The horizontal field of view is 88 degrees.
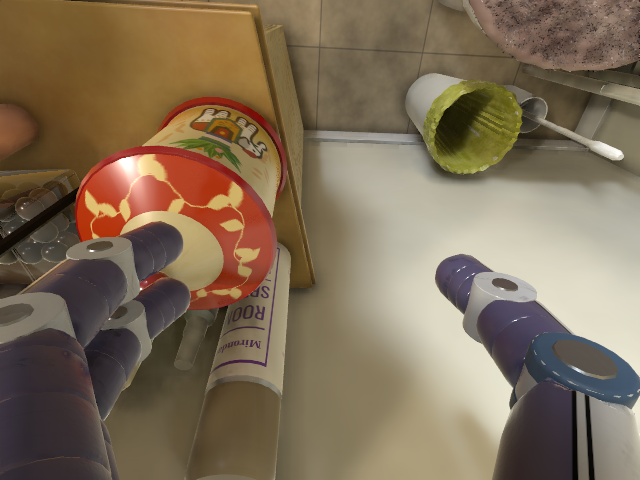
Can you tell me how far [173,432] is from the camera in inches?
12.16

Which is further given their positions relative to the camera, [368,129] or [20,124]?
[368,129]

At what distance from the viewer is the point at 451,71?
1.009 meters

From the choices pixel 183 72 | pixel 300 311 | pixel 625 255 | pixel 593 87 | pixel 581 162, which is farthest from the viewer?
pixel 581 162

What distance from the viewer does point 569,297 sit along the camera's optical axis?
19.33 inches

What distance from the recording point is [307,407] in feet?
1.098

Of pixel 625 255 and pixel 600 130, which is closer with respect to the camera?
pixel 625 255

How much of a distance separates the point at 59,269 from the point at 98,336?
0.023 meters

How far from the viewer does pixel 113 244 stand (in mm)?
98

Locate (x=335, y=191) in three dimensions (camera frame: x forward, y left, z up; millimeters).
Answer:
(749, -35, 110)

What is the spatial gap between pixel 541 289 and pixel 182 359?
505 millimetres

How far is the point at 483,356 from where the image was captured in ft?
1.300

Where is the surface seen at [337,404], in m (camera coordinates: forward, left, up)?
(0.339, -0.018, -0.168)

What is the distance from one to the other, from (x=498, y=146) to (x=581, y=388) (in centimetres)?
87.6

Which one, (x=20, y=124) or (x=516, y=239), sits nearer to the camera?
(x=20, y=124)

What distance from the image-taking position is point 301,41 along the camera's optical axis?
0.953 m

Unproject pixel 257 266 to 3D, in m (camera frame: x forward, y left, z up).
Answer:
(0.247, 0.047, -0.020)

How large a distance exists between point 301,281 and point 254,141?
227mm

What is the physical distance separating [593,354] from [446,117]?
1.117m

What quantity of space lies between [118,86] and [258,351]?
0.284m

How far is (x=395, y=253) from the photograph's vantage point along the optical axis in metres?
0.562

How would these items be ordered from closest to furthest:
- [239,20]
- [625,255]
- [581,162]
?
[239,20], [625,255], [581,162]

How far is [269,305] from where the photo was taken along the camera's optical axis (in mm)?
331
